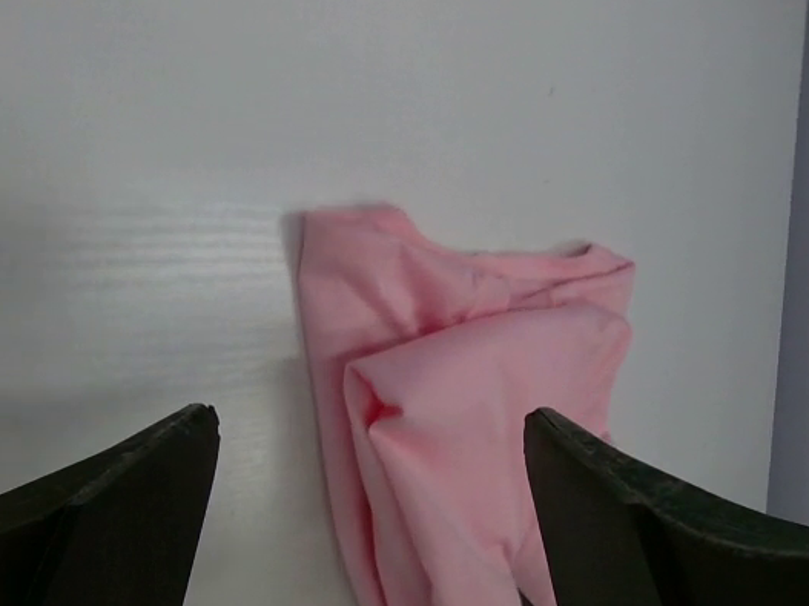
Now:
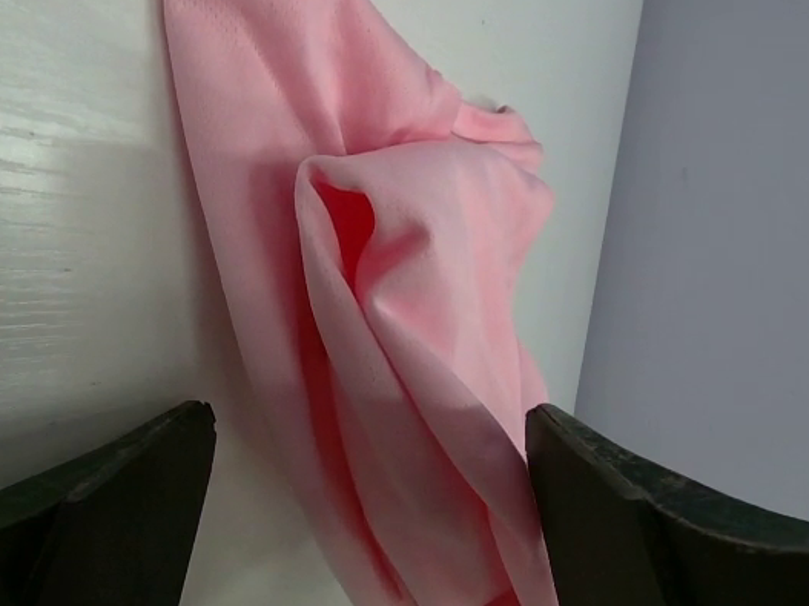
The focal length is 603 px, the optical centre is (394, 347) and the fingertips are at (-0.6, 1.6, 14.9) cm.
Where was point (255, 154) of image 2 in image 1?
[344, 355]
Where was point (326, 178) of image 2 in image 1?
[358, 373]
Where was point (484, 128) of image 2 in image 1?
[564, 270]
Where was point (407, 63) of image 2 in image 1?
[455, 275]
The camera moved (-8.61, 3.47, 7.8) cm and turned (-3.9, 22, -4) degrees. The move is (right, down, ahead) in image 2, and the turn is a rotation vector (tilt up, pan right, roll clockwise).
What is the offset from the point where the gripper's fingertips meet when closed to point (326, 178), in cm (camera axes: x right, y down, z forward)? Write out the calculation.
Match in image 1: (358, 373)
Lens distortion: small
Without the rotation = (358, 373) rotated by (3.9, -22, 4) degrees = (107, 320)
Shift in x = 107 - 326 = -219 px
Pixels from centre = 107 - 394 = -287 px
Depth = (focal length * move right - pixels from centre * move ahead) / shift = (603 * (-8.61) - (-287) * 7.8) / (-219) = (-5191.83 - (-2238.6)) / (-219) = -2953.23 / (-219) = 13.5 cm
Right of the camera = (x - centre x) * depth / focal length = (326 - 394) * 13.5 / 603 = -1.5 cm
Down from the camera = (y - centre y) * depth / focal length = (178 - 347) * 13.5 / 603 = -3.8 cm
Offset = (right, down, depth) - fingertips = (-1.5, -3.8, 13.5) - (-0.6, 1.6, 14.9) = (-0.9, -5.4, -1.4) cm
If I closed now, would that point be between the fingertips? no
